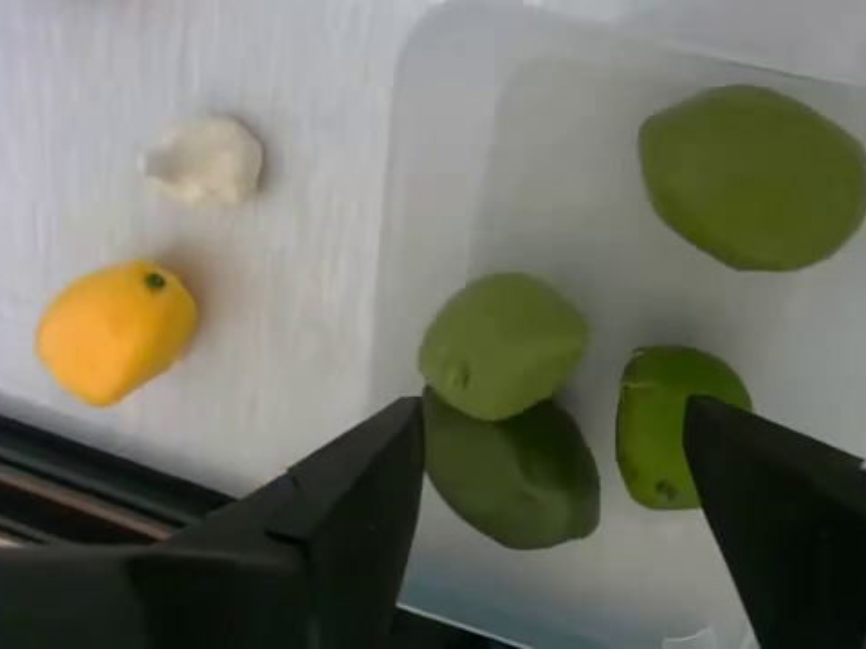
Could a small leftward step, from the camera's view, help line the gripper up with the yellow lemon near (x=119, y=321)?
a. yes b. no
a
Suppose a sheet of paper hides the photo's left half. Would most of the garlic be hidden?
a. yes b. no
a
A hand reaching in from which edge of the photo is less likely to knock the garlic, left or right?
a. right b. left
a
